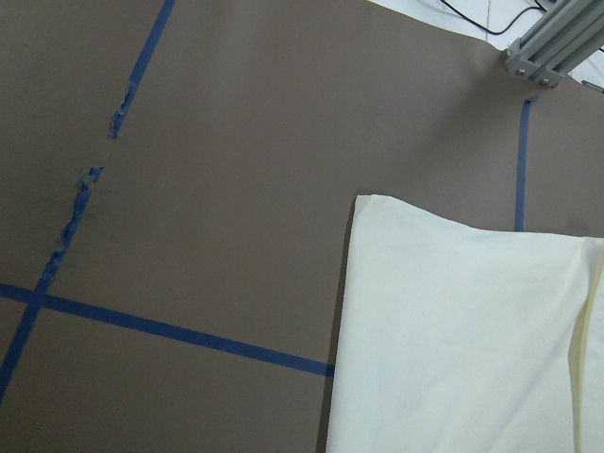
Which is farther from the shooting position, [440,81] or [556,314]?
[440,81]

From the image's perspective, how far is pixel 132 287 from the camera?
339 mm

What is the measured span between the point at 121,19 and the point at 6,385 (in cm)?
32.4

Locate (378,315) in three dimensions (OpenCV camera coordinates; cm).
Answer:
(6.6, 7.4, 37.8)

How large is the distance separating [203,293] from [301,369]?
0.324ft

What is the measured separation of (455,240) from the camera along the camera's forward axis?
0.421 metres

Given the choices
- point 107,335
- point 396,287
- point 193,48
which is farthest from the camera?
point 193,48

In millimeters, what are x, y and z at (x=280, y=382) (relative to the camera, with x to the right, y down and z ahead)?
(-17, 120, 343)

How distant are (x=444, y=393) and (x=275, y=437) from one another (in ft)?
0.481

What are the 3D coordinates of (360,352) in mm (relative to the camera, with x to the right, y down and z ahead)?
(48, 102, 362)

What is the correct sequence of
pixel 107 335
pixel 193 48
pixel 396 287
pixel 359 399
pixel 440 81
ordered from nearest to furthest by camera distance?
pixel 107 335 → pixel 359 399 → pixel 396 287 → pixel 193 48 → pixel 440 81

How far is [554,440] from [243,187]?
1.145ft

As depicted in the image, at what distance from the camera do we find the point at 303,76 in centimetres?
43.7

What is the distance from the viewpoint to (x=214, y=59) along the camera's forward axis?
0.419 meters

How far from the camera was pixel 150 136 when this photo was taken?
379 mm

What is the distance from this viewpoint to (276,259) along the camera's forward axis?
37.3 cm

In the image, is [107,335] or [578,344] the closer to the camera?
[107,335]

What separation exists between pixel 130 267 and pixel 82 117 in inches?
5.40

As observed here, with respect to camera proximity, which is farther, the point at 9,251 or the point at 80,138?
the point at 80,138

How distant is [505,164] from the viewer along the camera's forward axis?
1.532 ft

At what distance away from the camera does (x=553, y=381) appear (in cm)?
39.8

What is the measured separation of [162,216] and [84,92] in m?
0.130

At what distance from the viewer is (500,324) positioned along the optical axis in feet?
1.332
